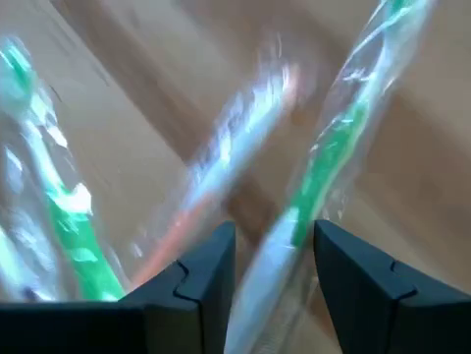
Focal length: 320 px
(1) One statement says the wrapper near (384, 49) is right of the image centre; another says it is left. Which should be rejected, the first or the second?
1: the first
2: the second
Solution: 2
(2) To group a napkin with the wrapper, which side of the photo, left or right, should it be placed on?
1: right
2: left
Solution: 1
